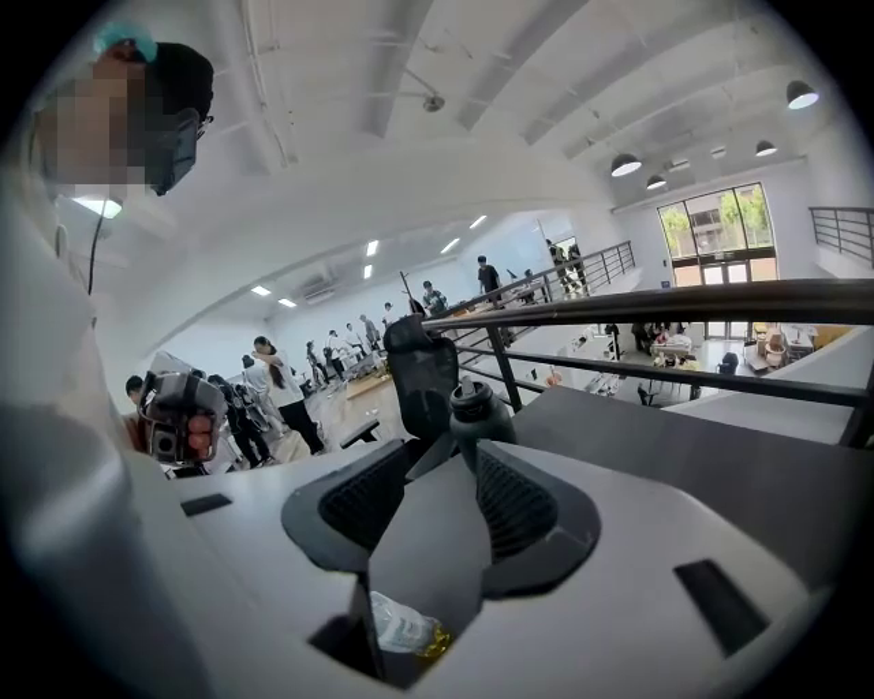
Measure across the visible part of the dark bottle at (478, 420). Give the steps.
Real size ≈ 12.2 cm
Opposite edges: (452, 433), (505, 408)
Apparent size = √((505 − 452)² + (433 − 408)²) = 59 px
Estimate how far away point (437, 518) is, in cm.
37.0
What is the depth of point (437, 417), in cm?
101.4
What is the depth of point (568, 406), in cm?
52.9
